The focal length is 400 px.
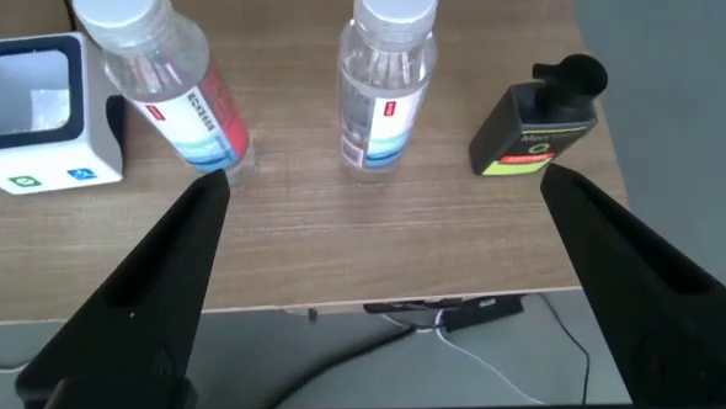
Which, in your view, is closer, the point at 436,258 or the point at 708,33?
the point at 436,258

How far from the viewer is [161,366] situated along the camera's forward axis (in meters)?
0.076

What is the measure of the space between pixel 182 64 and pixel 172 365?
18.1 centimetres

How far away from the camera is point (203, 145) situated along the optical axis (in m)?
0.279

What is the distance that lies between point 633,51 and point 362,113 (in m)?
1.416

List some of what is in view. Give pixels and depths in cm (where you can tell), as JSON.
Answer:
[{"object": "outer water bottle", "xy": [383, 85]}, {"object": "inner water bottle", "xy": [161, 91]}, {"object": "small black container", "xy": [532, 121], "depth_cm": 29.5}]

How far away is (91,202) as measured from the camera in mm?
353

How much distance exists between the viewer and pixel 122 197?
0.357 metres

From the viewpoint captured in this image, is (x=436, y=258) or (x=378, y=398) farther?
(x=378, y=398)

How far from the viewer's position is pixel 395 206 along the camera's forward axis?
37.6 cm

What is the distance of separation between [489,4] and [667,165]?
3.518 feet

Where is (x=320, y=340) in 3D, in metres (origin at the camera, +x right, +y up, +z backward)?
(-0.109, -0.348, -1.020)

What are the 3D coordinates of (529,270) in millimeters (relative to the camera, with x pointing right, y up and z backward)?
(151, -60, -367)

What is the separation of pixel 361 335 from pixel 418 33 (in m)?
0.930

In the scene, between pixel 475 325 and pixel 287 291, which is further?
pixel 475 325

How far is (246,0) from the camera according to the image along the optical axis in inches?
16.77

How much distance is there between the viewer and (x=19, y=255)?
33.4 cm

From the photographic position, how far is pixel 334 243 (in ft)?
1.185
